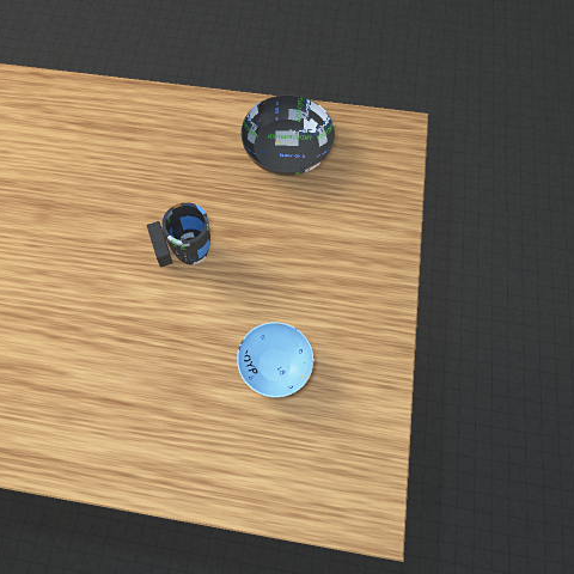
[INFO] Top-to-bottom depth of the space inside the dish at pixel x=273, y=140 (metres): 0.03
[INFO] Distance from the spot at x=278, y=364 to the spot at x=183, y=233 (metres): 0.22
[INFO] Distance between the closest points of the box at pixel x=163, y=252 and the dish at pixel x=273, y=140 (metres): 0.16
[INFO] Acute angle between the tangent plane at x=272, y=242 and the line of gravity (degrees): 90
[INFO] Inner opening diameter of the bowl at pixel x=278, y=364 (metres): 0.09
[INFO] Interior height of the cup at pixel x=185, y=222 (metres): 0.08
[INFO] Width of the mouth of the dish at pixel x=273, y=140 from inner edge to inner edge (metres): 0.13
